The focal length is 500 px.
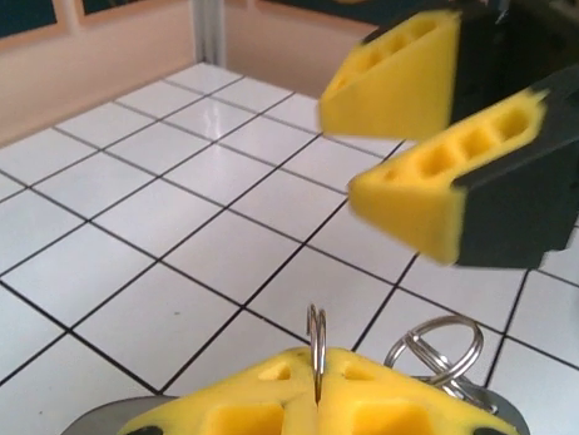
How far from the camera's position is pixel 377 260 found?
0.485 metres

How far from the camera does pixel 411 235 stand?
15.5 centimetres

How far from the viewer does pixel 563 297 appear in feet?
1.482

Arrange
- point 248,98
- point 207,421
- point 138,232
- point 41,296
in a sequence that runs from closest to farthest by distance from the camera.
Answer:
point 207,421, point 41,296, point 138,232, point 248,98

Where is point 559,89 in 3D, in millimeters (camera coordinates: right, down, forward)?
(78, -37, 137)

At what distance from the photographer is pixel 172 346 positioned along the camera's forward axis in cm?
40.0

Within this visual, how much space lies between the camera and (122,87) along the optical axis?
30.87 inches

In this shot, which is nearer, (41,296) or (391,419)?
(391,419)

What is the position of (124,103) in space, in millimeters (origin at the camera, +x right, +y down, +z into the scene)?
(-241, -167, 725)

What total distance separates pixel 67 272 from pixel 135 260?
61mm

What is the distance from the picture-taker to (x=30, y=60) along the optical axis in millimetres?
649

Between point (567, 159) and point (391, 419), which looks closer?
point (391, 419)

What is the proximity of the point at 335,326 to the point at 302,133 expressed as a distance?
12.97 inches

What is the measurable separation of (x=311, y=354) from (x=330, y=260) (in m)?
0.397

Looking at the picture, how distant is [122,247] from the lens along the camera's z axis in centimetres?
48.6

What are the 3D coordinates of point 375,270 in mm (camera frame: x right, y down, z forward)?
(82, 50, 474)

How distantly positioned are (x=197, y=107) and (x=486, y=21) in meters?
0.592

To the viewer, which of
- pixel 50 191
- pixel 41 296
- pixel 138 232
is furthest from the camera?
pixel 50 191

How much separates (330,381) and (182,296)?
0.380m

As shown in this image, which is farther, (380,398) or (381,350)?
(381,350)

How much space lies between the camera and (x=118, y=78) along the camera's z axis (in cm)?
77.5

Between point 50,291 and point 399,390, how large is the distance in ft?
1.414

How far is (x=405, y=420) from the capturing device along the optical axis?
7.3 cm
